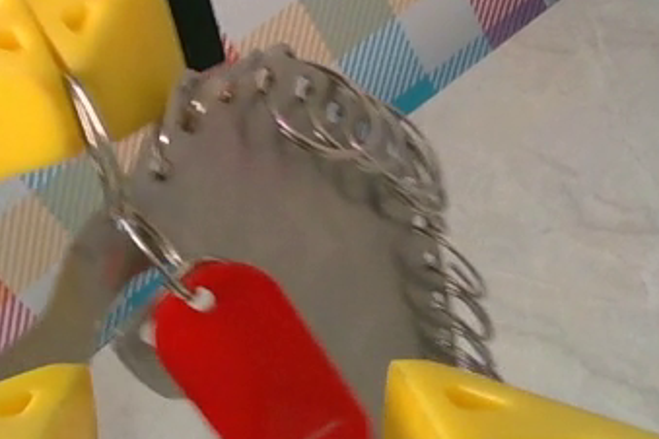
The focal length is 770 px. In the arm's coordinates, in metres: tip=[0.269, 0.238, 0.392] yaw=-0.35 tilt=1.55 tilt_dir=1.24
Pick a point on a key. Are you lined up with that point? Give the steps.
Key: at (263, 383)
Going straight down, the gripper lands: below the image
Error right in the image ≈ -0.006 m
Error up in the image ≈ 0.022 m
Image right, in the arm's axes = (cos(yaw), sin(yaw)) = (cos(-0.35), sin(-0.35)) = (0.939, -0.343)
Image up, in the arm's axes = (-sin(yaw), cos(yaw)) = (0.343, 0.939)
Move = error right * image right + error up * image up = -0.006 * (0.939, -0.343) + 0.022 * (0.343, 0.939) = (0.002, 0.023) m
Goal = tip + move = (0.269, 0.238) + (0.002, 0.023) = (0.271, 0.261) m
Length of the move = sqrt(0.002^2 + 0.023^2) = 0.023 m
Lined up (within 0.02 m)? 0.023 >= 0.02, so no
